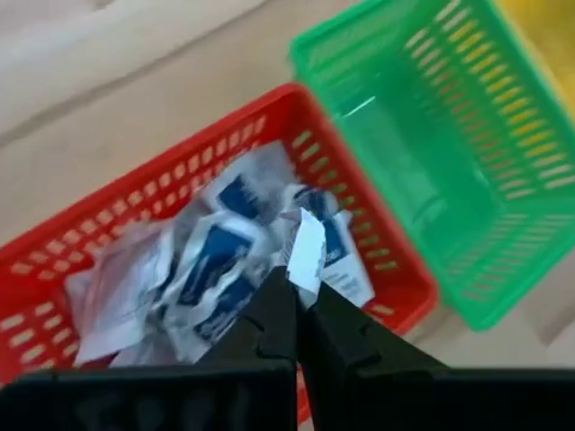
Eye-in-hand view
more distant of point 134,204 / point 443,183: point 443,183
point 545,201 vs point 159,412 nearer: point 159,412
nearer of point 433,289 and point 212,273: point 212,273
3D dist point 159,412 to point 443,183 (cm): 24
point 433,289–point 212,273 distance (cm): 9
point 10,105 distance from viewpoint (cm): 18
